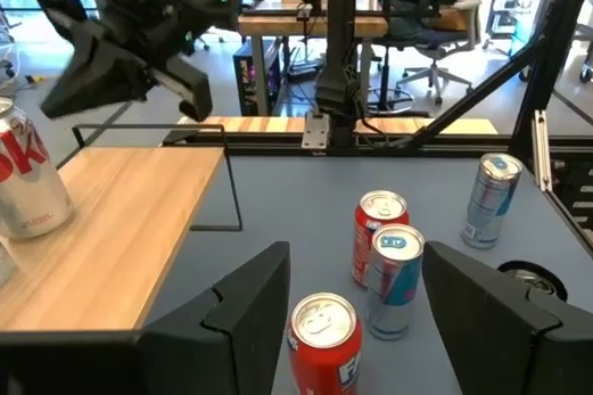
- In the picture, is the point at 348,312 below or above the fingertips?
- Below
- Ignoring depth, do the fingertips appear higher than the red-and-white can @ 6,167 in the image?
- No
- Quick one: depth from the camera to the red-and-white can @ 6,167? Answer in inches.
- 12.3 inches
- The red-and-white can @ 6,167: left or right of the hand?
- Left
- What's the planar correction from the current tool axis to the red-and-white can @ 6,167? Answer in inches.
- 11.1 inches to the left; 1.2 inches down
